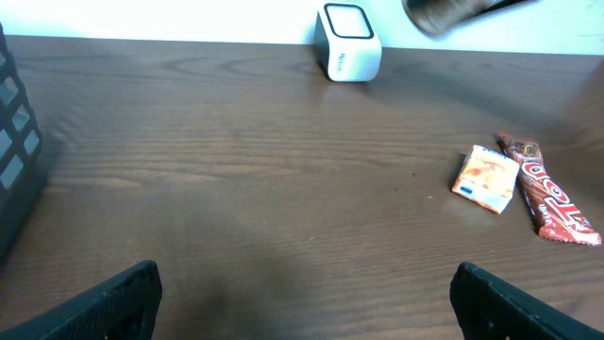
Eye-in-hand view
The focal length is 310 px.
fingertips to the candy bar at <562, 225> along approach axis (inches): 7.1
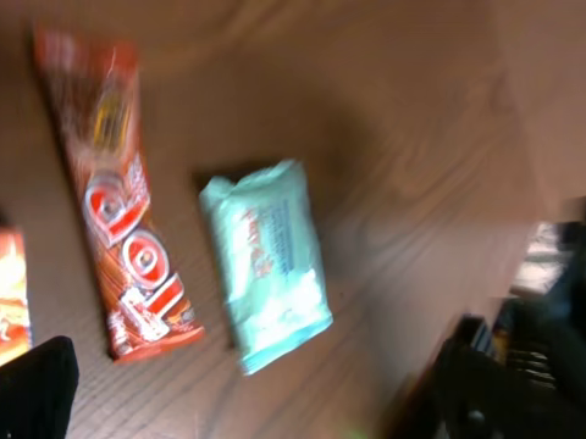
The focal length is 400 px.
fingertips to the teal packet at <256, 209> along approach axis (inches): 6.2
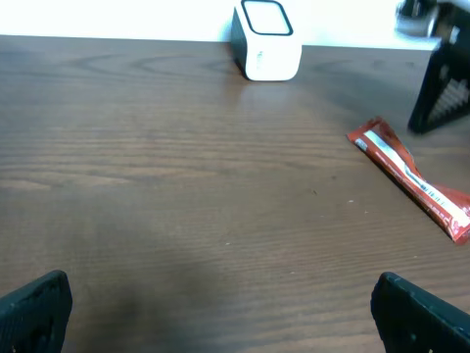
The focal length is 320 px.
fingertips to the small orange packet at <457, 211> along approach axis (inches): 7.9
